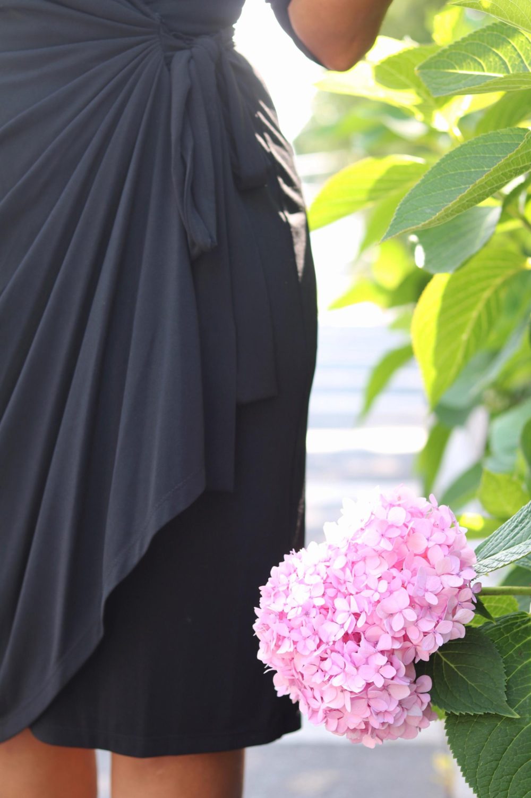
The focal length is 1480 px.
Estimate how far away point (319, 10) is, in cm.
127.0
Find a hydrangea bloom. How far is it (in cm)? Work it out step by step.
Pixel: (367, 614)
Edges: (315, 722), (430, 495)
Size in pixels = √((430 − 315)² + (722 − 495)²) = 254 px
Real size ≈ 16.4 cm
Distance = focal length × real size / size in pixels = 1480 × 16.4 / 254 = 95.6 cm
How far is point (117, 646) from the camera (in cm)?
122.3
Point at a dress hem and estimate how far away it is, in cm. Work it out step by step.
Pixel: (166, 741)
Edges: (37, 739), (298, 729)
Size in pixels = √((298 − 37)² + (739 − 729)²) = 261 px
Real size ≈ 21.7 cm
Distance = focal length × real size / size in pixels = 1480 × 21.7 / 261 = 123.0 cm
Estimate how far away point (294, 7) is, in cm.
129.3
